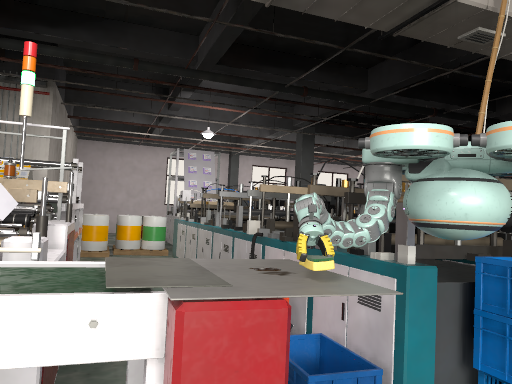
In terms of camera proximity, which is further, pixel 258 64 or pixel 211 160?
pixel 211 160

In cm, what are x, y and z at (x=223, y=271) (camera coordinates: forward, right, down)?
(122.0, -9.5, 23.2)

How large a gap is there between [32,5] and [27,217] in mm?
5411

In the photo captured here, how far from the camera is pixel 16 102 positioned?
7.501 m

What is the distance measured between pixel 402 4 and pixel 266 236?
7.049ft

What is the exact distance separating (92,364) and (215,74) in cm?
517.0

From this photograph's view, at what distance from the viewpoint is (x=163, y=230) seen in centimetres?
884.5

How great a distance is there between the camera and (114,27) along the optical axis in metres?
6.726

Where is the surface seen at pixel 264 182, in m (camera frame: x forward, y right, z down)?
(3.966, 0.081, -0.090)

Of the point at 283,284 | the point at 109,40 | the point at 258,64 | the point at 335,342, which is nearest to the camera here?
the point at 283,284

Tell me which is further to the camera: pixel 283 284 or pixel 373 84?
pixel 373 84

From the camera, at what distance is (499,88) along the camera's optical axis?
9.218 meters

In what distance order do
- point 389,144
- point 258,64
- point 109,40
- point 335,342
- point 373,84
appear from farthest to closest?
point 373,84
point 258,64
point 109,40
point 335,342
point 389,144

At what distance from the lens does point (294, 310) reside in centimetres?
298.8

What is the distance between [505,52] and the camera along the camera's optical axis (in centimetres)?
390.2

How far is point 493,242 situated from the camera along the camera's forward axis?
2.518 m

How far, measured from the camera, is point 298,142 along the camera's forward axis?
38.999 ft

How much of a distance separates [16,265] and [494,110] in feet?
34.461

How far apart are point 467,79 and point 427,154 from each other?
868.3cm

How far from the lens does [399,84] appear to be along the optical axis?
298.16 inches

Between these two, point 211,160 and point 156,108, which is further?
point 211,160

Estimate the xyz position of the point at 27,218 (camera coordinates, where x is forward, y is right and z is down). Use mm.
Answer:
(2325, -1273, 148)

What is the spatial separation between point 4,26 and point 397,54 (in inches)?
253.35
